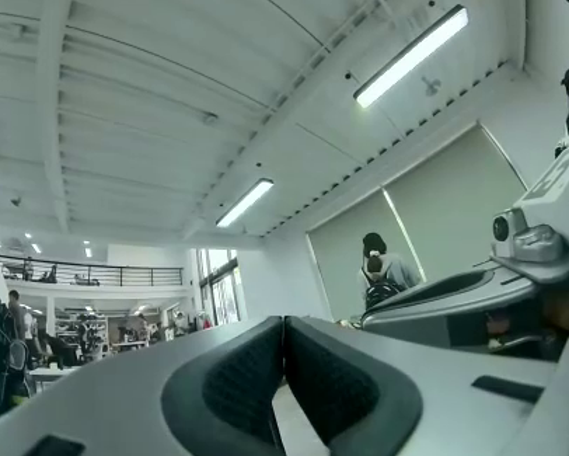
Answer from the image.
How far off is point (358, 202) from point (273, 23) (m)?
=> 3.23 m.
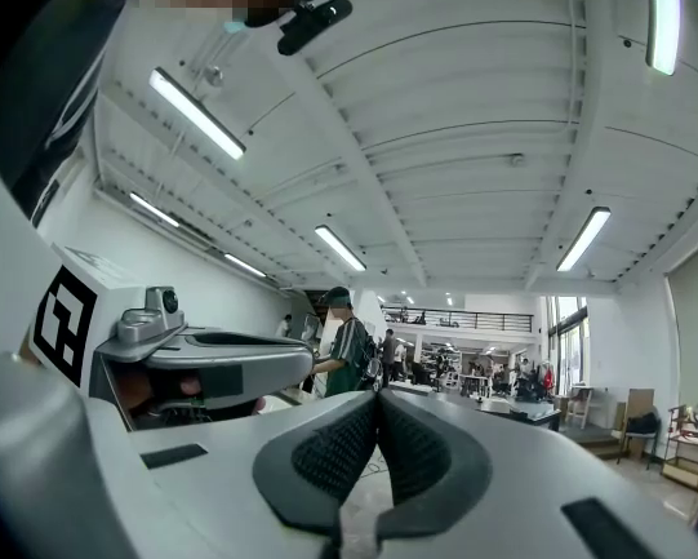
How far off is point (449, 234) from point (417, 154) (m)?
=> 1.36 m.
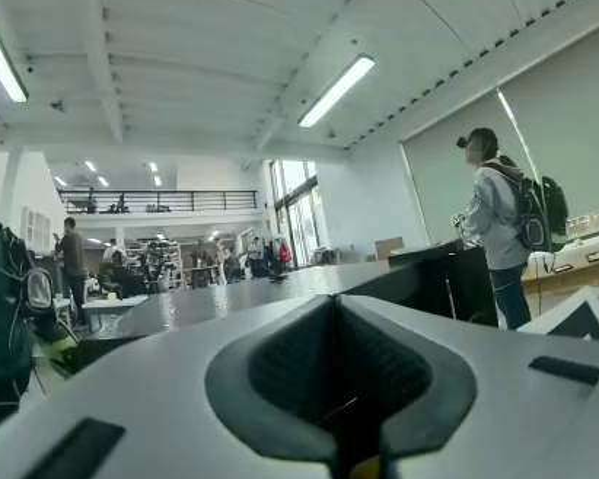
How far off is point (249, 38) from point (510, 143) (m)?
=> 3.57 m.
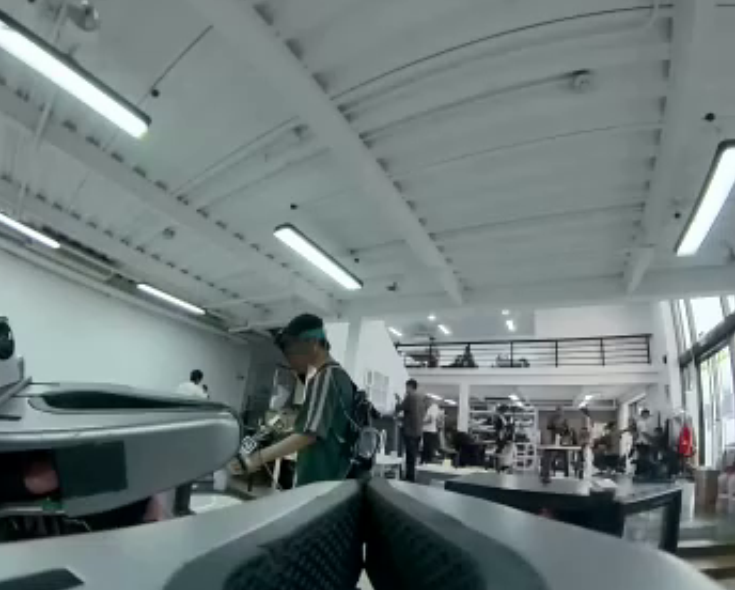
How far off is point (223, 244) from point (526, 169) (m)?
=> 3.30 m.
